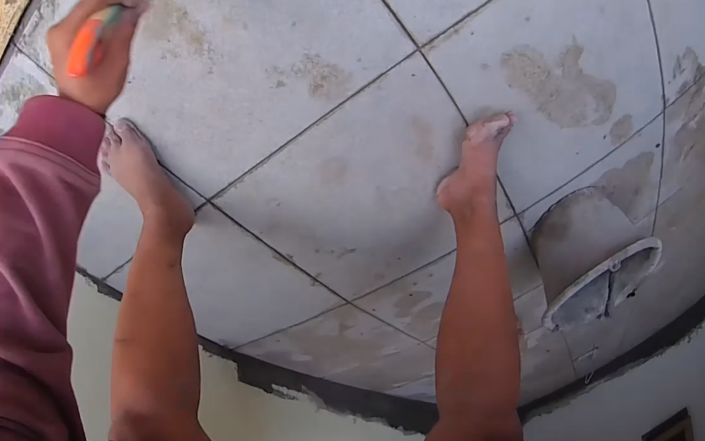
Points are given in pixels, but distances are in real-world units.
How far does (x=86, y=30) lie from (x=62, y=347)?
0.711ft

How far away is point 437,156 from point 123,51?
0.465 m

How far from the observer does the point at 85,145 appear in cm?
22.8

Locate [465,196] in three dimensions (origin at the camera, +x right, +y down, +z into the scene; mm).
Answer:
(171, -32, 569)

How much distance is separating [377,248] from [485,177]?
0.271 metres

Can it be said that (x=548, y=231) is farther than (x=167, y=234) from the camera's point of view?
Yes

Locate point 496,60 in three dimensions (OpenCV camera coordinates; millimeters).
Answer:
(209, -211, 484)

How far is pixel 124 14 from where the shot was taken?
0.226 metres

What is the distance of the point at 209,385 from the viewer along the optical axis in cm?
81.7

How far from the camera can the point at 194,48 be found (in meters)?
0.421

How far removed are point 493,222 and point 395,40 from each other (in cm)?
28.5

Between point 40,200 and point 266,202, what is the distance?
1.412 feet

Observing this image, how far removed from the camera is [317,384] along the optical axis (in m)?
1.232

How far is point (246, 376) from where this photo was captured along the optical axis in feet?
3.228

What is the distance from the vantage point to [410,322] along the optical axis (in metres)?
0.968

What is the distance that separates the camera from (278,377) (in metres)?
1.088

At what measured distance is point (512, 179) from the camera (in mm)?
642

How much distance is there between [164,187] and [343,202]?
0.286 meters

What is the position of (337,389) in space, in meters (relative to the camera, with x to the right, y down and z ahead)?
(-0.030, 0.601, 1.303)
